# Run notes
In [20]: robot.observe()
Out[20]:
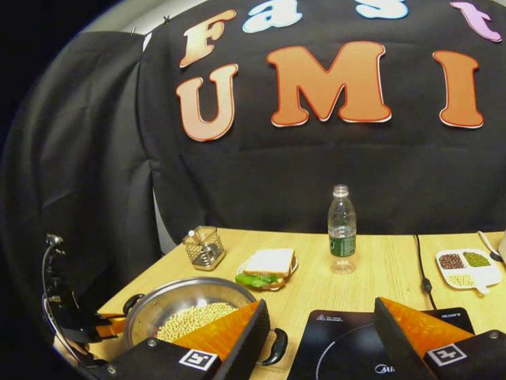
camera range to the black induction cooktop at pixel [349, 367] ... 169 mm
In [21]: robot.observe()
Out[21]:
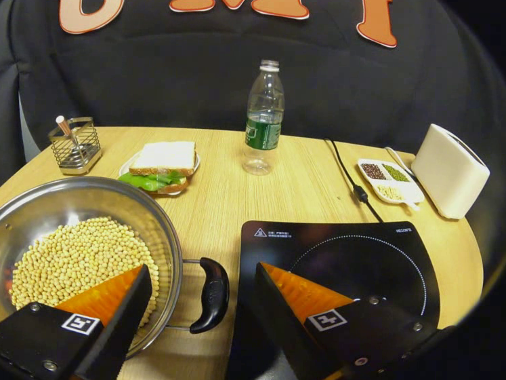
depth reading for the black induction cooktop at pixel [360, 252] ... 227 mm
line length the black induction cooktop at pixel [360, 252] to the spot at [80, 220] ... 357 mm
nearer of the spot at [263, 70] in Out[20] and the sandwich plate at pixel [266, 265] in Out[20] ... The sandwich plate at pixel [266, 265] in Out[20]
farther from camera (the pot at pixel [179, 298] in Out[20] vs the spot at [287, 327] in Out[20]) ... The pot at pixel [179, 298] in Out[20]
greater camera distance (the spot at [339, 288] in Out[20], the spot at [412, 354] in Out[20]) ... The spot at [339, 288] in Out[20]
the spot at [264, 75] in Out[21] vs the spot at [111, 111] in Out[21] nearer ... The spot at [264, 75] in Out[21]
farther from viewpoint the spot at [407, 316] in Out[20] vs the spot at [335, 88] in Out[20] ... The spot at [335, 88] in Out[20]
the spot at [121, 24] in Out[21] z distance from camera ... 321 mm
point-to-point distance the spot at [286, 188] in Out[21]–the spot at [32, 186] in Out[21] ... 513 mm
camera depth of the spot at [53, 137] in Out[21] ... 258 mm
